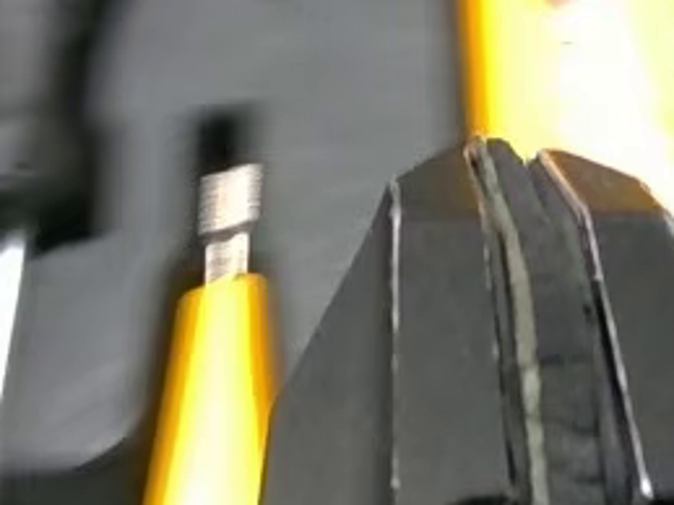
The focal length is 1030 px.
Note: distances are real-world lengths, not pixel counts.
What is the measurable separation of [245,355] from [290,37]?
1.63 inches

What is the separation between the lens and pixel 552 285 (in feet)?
0.222

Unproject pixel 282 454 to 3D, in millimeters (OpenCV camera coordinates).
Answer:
(-3, 12, 61)

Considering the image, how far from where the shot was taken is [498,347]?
6.4cm

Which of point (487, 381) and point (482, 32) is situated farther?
point (482, 32)

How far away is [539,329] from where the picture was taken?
6.5cm

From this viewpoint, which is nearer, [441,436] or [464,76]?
[441,436]

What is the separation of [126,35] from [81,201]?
2.5cm

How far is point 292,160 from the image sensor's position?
0.114 metres

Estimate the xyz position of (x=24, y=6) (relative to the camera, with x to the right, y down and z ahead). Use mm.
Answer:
(-36, -29, 122)

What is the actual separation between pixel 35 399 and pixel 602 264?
0.060m

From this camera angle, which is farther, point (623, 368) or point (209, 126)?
point (209, 126)

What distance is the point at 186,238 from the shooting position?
0.111 m

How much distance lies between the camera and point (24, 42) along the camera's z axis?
0.393 feet

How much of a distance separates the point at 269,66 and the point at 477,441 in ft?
0.235

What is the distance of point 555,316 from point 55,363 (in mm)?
57

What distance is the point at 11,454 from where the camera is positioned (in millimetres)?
100

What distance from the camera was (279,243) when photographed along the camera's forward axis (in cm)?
10.9

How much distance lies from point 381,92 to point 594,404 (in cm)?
6.2

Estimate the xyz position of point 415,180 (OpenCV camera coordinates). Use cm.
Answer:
(0.6, -0.6, 8.3)

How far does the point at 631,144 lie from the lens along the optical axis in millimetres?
103
